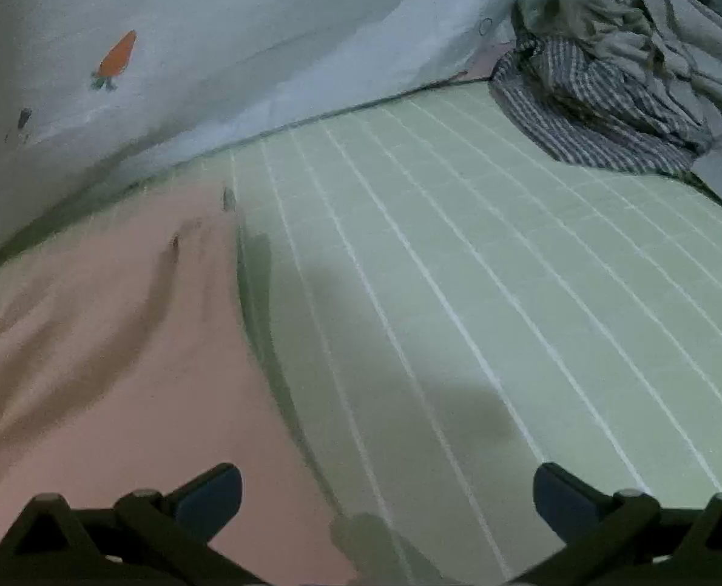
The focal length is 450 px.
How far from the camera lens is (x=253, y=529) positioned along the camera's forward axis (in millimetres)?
186

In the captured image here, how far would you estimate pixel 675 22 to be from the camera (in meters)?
0.339

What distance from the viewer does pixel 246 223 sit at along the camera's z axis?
1.271 feet

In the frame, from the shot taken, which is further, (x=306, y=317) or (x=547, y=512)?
(x=306, y=317)

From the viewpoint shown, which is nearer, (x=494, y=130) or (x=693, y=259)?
(x=693, y=259)

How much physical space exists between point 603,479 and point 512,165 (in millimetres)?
301

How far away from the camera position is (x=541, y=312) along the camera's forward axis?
0.258 meters

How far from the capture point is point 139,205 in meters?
0.473

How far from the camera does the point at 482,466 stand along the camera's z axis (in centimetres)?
19.4

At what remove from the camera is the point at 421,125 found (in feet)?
1.588

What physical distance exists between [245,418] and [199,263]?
0.452 feet

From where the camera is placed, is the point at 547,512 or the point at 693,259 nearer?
the point at 547,512

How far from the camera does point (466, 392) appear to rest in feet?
0.742

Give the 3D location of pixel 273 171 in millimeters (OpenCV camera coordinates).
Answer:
(-91, -128, 456)

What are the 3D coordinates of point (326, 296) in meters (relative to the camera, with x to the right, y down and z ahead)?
(-0.023, 0.002, 0.298)

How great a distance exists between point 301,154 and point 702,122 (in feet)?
1.439

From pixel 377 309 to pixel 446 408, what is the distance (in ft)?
0.278

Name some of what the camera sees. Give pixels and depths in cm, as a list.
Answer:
- garment [97, 359]: 28.0 cm
